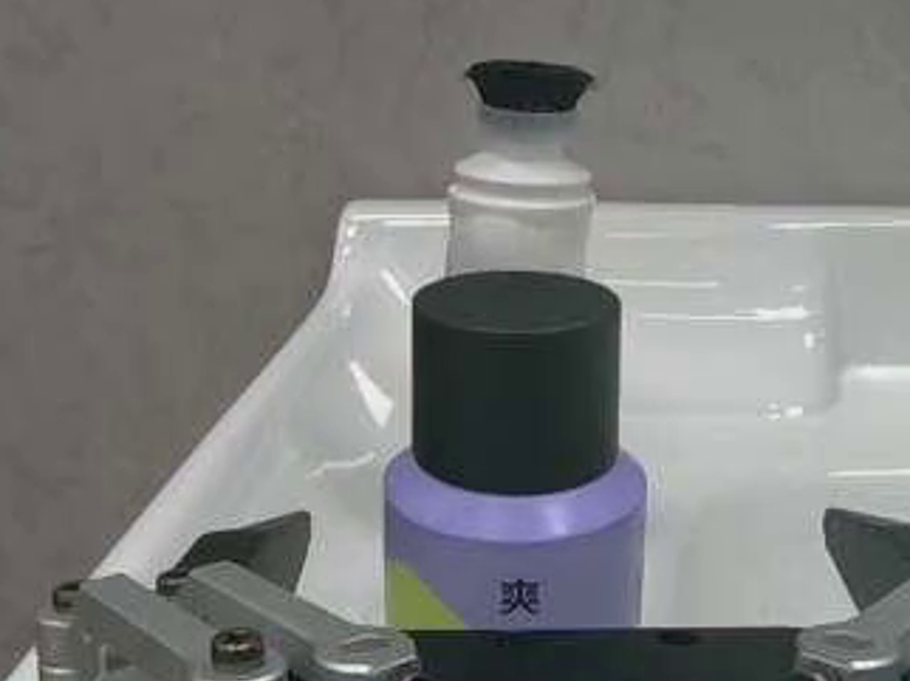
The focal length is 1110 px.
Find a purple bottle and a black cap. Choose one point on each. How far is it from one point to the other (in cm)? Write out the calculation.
Purple bottle: pixel (518, 501), depth ~ 16.9 cm
Black cap: pixel (518, 348), depth ~ 16.8 cm
Gap in the image plane ~ 2.3 cm
Depth gap = 16.9 - 16.8 = 0.1 cm
Total distance = sqrt(gap in the image plane**2 + depth gap**2) = sqrt(2.3**2 + 0.1**2) = 2.3 cm
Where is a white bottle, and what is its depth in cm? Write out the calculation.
Pixel: (518, 199)
Opposite edges: (456, 166), (583, 166)
Span in pixels = 583 - 456 = 127 px
Real span ~ 3.3 cm
Depth = focal length * real span / span in pixels = 1110 * 3.3 / 127 = 28.8 cm
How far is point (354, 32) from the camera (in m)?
0.497
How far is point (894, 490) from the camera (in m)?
0.403
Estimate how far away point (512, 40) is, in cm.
49.3
